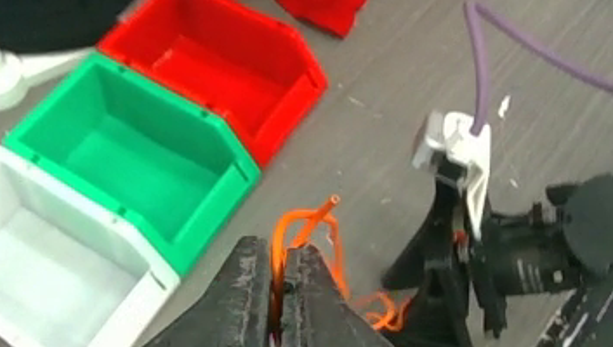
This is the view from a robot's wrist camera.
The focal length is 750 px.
| depth to the spot at x=61, y=333 | 60.6 cm. |
| distance from camera to the spot at x=65, y=42 | 73.4 cm. |
| measured depth of the spot at x=26, y=172 | 59.6 cm. |
| the spot at x=367, y=228 depth from viewpoint | 67.8 cm. |
| lens-to-spot at x=518, y=226 distance | 51.3 cm. |
| camera-to-spot at x=558, y=163 distance | 72.8 cm. |
| the spot at x=122, y=11 depth | 75.3 cm. |
